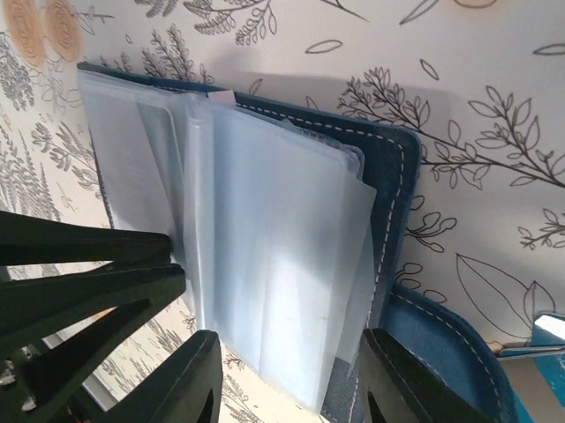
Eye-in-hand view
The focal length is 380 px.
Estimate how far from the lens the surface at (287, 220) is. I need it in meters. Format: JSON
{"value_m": 0.108}
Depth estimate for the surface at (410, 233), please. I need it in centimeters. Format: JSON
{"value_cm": 10.1}
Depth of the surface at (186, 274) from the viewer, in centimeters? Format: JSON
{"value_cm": 15.3}
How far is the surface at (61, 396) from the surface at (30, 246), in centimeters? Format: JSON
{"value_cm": 5.5}
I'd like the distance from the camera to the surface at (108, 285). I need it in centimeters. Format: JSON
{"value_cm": 12.8}
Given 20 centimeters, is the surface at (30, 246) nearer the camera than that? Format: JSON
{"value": true}
